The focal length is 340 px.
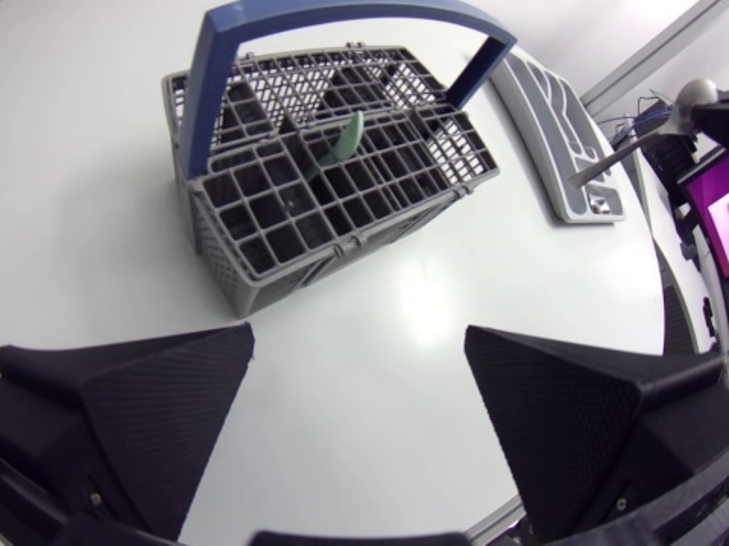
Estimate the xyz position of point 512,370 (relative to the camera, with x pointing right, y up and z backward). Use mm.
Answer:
(38, -26, -80)

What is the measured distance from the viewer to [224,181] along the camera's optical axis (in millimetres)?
163

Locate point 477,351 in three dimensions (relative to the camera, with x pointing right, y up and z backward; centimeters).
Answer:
(3.5, -2.5, -10.1)

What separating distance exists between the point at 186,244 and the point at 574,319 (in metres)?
0.493

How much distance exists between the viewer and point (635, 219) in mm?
680

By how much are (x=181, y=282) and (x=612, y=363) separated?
0.275m

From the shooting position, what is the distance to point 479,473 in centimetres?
30.1

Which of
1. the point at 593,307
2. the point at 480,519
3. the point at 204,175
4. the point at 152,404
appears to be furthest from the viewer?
the point at 593,307

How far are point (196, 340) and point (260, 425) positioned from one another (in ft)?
0.656

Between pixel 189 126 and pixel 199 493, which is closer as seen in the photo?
pixel 189 126

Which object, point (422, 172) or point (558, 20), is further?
point (558, 20)

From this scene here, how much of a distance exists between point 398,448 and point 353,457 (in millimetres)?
43

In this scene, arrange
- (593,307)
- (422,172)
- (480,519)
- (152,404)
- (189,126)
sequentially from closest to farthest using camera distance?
(152,404) < (189,126) < (422,172) < (480,519) < (593,307)

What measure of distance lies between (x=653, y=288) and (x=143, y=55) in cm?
106.7

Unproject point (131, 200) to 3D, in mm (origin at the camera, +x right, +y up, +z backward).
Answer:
(-202, 59, -244)

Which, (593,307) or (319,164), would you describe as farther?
(593,307)

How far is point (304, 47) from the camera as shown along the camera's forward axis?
37.9 centimetres

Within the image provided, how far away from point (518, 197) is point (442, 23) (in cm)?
43.0

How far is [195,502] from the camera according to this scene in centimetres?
19.8

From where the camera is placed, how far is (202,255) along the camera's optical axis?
25.3 cm

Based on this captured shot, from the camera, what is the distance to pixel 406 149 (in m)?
0.220

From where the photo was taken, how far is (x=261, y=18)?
8.9 centimetres

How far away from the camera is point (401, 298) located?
0.325 meters
